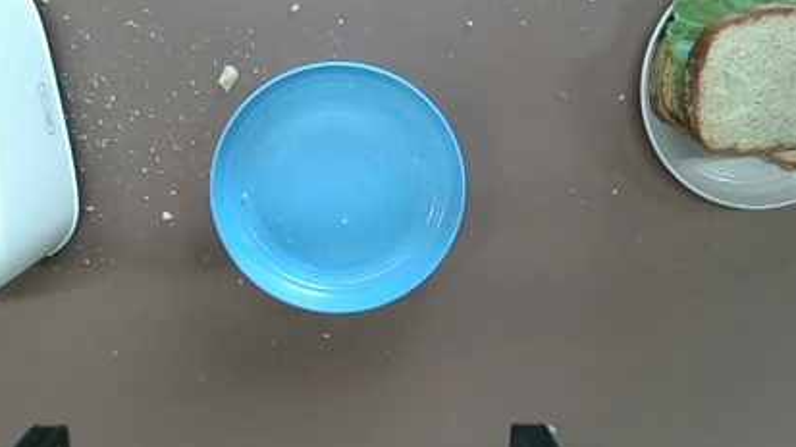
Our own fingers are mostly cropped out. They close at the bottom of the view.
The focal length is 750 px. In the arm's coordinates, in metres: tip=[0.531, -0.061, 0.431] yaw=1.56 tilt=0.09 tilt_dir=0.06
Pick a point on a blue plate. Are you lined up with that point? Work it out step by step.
Blue plate: pixel (340, 174)
Where the gripper would land: (323, 143)
Gap right in the image ≈ 0.012 m
Gap up in the image ≈ -0.025 m
Image right, in the arm's axes = (cos(yaw), sin(yaw)) = (cos(1.56), sin(1.56)) = (0.011, 1.000)
Image up, in the arm's axes = (-sin(yaw), cos(yaw)) = (-1.000, 0.011)
Move = gap right · image right + gap up · image up = 0.012 · (0.011, 1.000) + (-0.025) · (-1.000, 0.011) = (0.025, 0.012) m
Goal = tip + move = (0.531, -0.061) + (0.025, 0.012) = (0.556, -0.049) m
Length of the move = √(0.025² + 0.012²) = 0.028 m
Lined up (within 0.02 m)? 0.028 ≥ 0.02, so no
